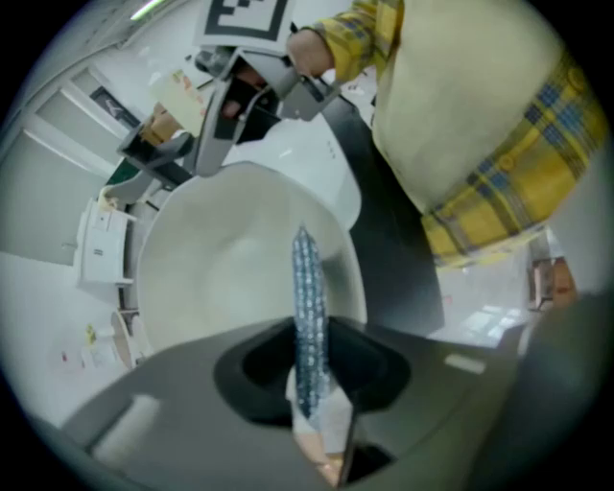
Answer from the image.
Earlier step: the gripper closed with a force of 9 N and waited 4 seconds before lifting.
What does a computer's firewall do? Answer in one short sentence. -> It monitors network traffic and blocks connections that aren't allowed.
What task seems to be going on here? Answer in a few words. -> Moving a long, bumpy object with grippers
Please tell me the depth of point column 354, row 170 as seen from the camera. -> Approx. 0.233 meters.
Work out how far the spot @ column 309, row 308 is from the camera's viewpoint. -> Approx. 0.089 meters.
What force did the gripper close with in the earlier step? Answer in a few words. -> 9 N
Find the depth of point column 193, row 236. -> Approx. 0.198 meters.
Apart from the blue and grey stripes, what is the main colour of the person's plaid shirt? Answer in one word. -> Yellow
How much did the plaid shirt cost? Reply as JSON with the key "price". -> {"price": "can't tell from the photo"}
Depth-wise, point column 429, row 244 or point column 275, row 164: which comes first? -> Point column 429, row 244.
